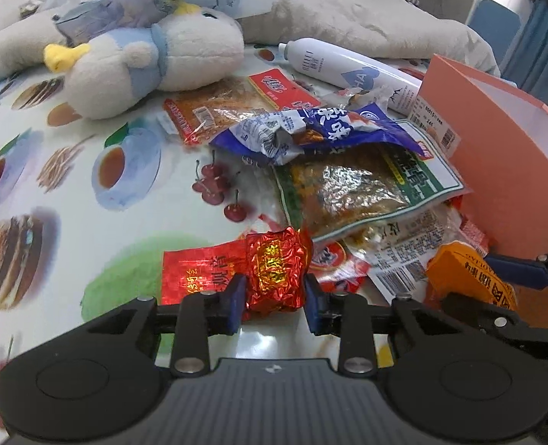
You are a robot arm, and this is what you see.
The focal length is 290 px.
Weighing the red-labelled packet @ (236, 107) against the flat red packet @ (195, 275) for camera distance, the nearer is the flat red packet.
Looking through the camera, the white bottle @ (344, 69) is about 345 millimetres away.
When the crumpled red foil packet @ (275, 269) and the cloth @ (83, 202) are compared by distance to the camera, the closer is the crumpled red foil packet.
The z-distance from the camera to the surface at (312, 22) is 406 millimetres.
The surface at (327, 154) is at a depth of 225 millimetres.
